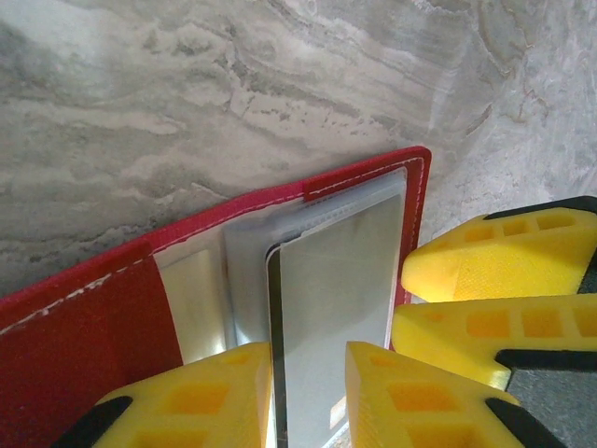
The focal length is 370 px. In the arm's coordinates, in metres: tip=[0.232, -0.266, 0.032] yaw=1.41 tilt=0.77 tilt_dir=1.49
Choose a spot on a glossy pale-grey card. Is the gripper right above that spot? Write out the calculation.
Glossy pale-grey card: at (331, 280)
Going straight down, the gripper lands at: (293, 351)
Gap right in the image ≈ 0.014 m
Gap up in the image ≈ 0.016 m
Image right, in the arm's axes = (cos(yaw), sin(yaw)) = (cos(1.41), sin(1.41)) = (0.160, 0.987)
Image up, in the arm's axes = (-sin(yaw), cos(yaw)) = (-0.987, 0.160)
Move = gap right × image right + gap up × image up = 0.014 × (0.160, 0.987) + 0.016 × (-0.987, 0.160) = (-0.014, 0.016) m
New position = tip + move = (0.232, -0.266) + (-0.014, 0.016) = (0.218, -0.250) m
Distance to move = √((-0.014)² + 0.016²) = 0.021 m
Lined up (within 0.02 m)? 0.021 ≥ 0.02, so no
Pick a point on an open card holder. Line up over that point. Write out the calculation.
Open card holder: at (84, 327)
Going straight down, the gripper lands at: (293, 351)
Gap right in the image ≈ -0.043 m
Gap up in the image ≈ 0.028 m
Image right, in the arm's axes = (cos(yaw), sin(yaw)) = (cos(1.41), sin(1.41)) = (0.160, 0.987)
Image up, in the arm's axes = (-sin(yaw), cos(yaw)) = (-0.987, 0.160)
Move = gap right × image right + gap up × image up = -0.043 × (0.160, 0.987) + 0.028 × (-0.987, 0.160) = (-0.035, -0.038) m
New position = tip + move = (0.232, -0.266) + (-0.035, -0.038) = (0.197, -0.304) m
Distance to move = √((-0.035)² + (-0.038)²) = 0.052 m
Already lined up (within 0.02 m)? 0.052 ≥ 0.02, so no
